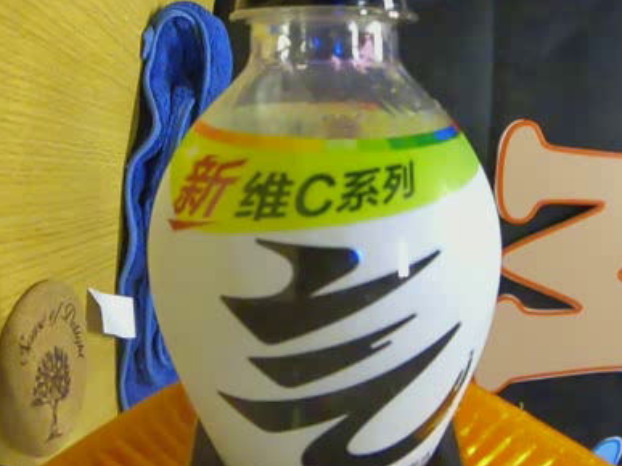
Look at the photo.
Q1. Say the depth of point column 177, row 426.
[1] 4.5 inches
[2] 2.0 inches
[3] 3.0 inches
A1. 1

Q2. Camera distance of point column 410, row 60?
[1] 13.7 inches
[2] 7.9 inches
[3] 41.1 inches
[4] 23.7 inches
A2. 4

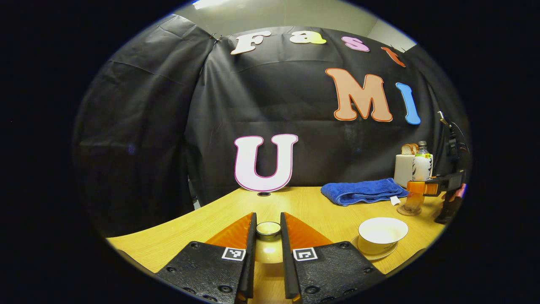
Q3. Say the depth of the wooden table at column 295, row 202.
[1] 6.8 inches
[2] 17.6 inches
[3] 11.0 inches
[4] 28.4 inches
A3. 2

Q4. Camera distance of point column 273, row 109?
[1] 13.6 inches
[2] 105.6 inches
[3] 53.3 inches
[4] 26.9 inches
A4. 4

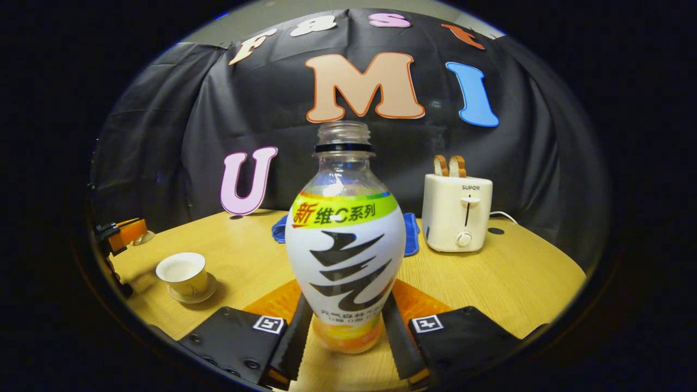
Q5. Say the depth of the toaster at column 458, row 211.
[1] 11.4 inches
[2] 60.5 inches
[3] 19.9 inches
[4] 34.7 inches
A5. 1

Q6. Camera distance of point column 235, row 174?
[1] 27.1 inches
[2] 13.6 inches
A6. 1

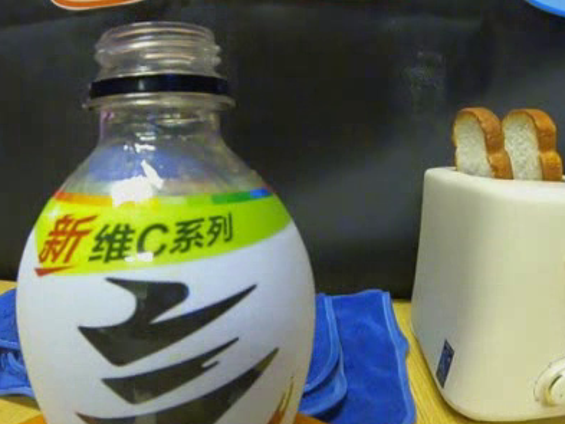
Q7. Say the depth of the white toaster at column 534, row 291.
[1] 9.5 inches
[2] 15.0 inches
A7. 1

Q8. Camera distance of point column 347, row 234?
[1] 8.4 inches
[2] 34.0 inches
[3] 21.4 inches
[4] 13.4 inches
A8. 3

